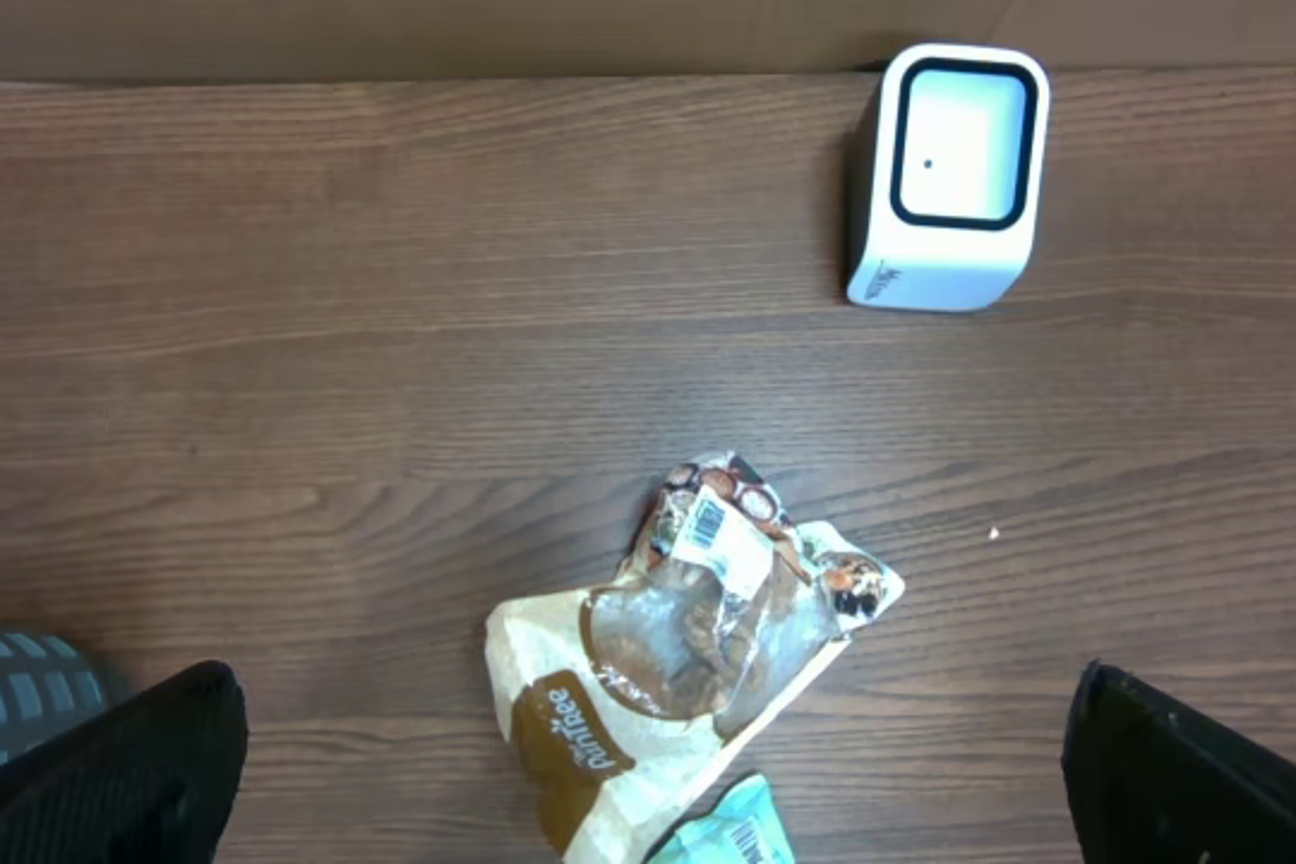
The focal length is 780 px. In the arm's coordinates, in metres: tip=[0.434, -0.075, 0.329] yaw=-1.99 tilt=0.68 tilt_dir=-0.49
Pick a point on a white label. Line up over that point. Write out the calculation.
White label: at (718, 543)
Where the gripper would land: (605, 639)
Error right in the picture: about 0.058 m
Error up in the picture: about 0.049 m
Picture right, in the arm's axes = (cos(yaw), sin(yaw)) = (cos(-1.99), sin(-1.99)) = (-0.407, -0.913)
Picture up, in the arm's axes = (-sin(yaw), cos(yaw)) = (0.913, -0.407)
Move = error right * picture right + error up * picture up = 0.058 * (-0.407, -0.913) + 0.049 * (0.913, -0.407) = (0.021, -0.073) m
New position = tip + move = (0.434, -0.075) + (0.021, -0.073) = (0.455, -0.148) m
Distance to move = sqrt(0.021^2 + (-0.073)^2) = 0.076 m
Lined up already (within 0.02 m)? 0.076 >= 0.02, so no
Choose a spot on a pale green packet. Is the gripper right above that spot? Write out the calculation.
Pale green packet: at (740, 817)
Where the gripper would land: (605, 639)
Error right in the picture: about 0.071 m
Error up in the picture: about -0.088 m
Picture right, in the arm's axes = (cos(yaw), sin(yaw)) = (cos(-1.99), sin(-1.99)) = (-0.407, -0.913)
Picture up, in the arm's axes = (-sin(yaw), cos(yaw)) = (0.913, -0.407)
Move = error right * picture right + error up * picture up = 0.071 * (-0.407, -0.913) + (-0.088) * (0.913, -0.407) = (-0.109, -0.029) m
New position = tip + move = (0.434, -0.075) + (-0.109, -0.029) = (0.325, -0.104) m
Distance to move = sqrt((-0.109)^2 + (-0.029)^2) = 0.113 m
Lined up (within 0.02 m)? 0.113 >= 0.02, so no
